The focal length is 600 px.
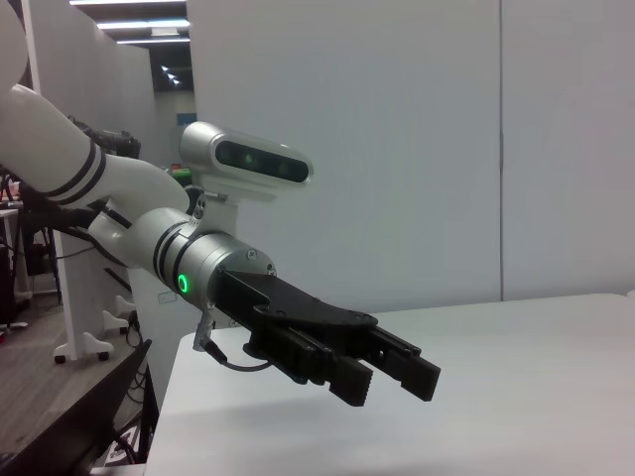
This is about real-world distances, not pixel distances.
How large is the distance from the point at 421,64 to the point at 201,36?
0.281m

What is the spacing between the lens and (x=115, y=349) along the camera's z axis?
2.776m

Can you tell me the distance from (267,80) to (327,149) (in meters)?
0.116

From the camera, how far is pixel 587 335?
2.171 ft

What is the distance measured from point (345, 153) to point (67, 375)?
2059 millimetres

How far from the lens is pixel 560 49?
0.807 m

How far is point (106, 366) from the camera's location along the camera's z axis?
250.0 cm

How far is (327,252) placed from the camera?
31.92 inches

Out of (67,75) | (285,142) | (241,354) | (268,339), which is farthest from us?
(67,75)

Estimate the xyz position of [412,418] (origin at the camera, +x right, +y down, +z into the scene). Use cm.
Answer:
(7.2, 14.5, 49.0)

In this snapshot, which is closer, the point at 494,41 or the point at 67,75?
the point at 494,41

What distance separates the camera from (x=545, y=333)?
2.228 feet

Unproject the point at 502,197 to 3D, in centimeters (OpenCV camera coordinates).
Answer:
(24.6, -5.9, 83.0)

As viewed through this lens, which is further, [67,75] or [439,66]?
[67,75]

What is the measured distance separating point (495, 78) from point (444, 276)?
273mm

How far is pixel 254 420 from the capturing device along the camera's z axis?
50.6 cm

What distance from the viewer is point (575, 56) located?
2.663ft

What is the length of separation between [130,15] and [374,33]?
3579 mm

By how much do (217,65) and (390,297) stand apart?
0.380m

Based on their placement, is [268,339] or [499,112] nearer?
[268,339]

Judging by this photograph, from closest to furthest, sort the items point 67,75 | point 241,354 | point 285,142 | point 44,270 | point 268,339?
point 268,339 → point 241,354 → point 285,142 → point 67,75 → point 44,270

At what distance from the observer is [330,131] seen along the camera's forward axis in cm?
78.6

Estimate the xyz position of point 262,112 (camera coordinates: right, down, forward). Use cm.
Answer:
(-7.8, -16.4, 77.0)
